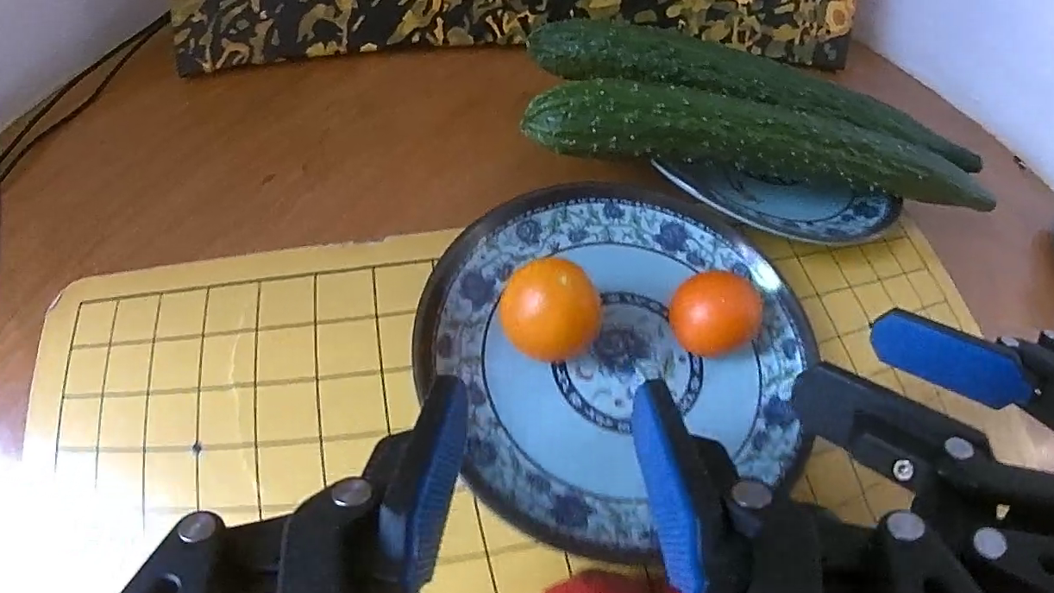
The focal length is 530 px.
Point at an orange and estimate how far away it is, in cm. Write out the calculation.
Location: (551, 307)
Edges: (526, 263), (573, 356)
Size in pixels = sqrt((573 - 526)^2 + (356 - 263)^2) = 104 px
Real size: about 3.4 cm
Depth = focal length * real size / size in pixels = 530 * 3.4 / 104 = 17.3 cm
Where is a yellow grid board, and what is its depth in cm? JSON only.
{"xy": [225, 385], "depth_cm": 16.1}
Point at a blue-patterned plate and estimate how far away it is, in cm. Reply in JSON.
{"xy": [838, 214], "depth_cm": 24.5}
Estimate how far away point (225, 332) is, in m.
0.17
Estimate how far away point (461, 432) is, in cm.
10.8
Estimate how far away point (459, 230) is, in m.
0.22
